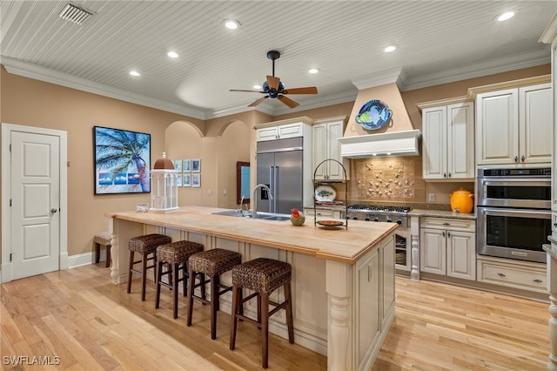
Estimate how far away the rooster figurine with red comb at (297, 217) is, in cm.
244.1
